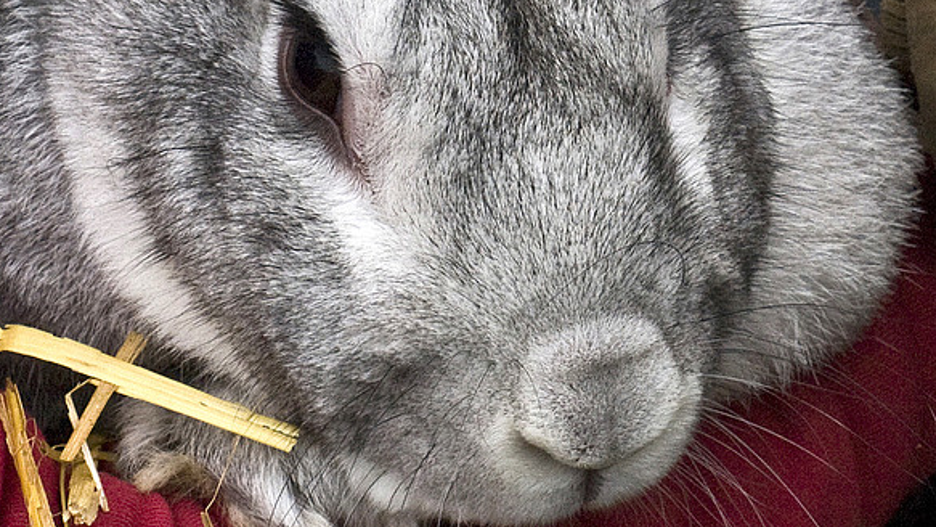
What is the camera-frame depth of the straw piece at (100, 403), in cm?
70.2
